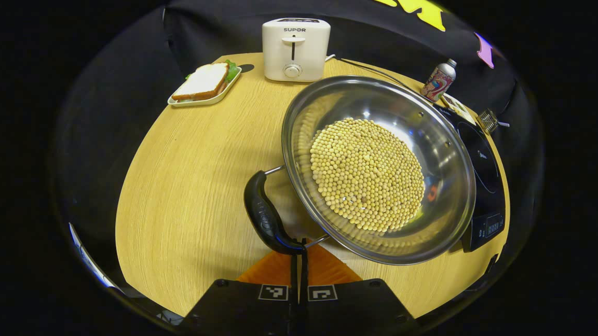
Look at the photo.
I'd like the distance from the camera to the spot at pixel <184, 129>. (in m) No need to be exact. Roughly 0.23m.
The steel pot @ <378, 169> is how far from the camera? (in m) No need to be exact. Roughly 0.21m.
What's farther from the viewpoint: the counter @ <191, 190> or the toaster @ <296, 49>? The toaster.
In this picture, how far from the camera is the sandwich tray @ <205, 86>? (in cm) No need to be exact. Roughly 24cm.
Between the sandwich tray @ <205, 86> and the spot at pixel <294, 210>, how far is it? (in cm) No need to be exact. Roughly 29cm.
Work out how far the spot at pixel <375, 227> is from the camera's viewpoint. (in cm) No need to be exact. Roughly 17cm.
